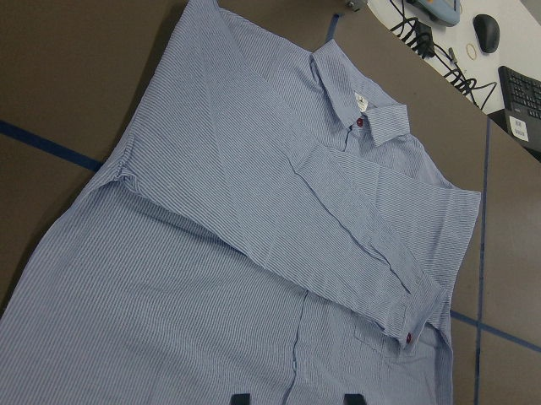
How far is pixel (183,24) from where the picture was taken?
40.4cm
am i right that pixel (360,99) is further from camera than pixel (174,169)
Yes
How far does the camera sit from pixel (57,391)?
29.3cm
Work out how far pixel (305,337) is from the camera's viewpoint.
42.6cm
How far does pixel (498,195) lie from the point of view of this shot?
73.1cm
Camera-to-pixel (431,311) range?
53.2cm
